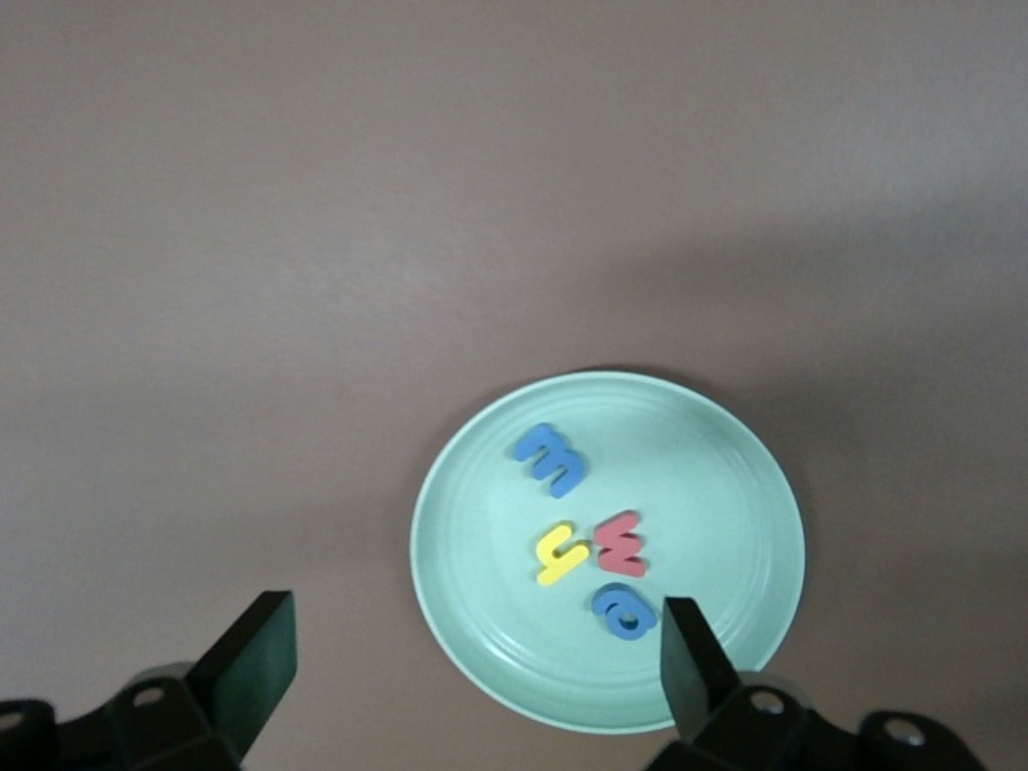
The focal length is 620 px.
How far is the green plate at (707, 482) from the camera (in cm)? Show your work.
Real span ~ 19.8 cm
Edge pixels: (444, 649), (766, 449)
Span in the image = sqrt((766 - 444)**2 + (649 - 449)**2) = 379 px
Depth = focal length * real span / span in the image = 620 * 19.8 / 379 = 32.4 cm
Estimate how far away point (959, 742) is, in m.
0.095
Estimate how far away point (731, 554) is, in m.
0.330
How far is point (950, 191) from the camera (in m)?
0.292
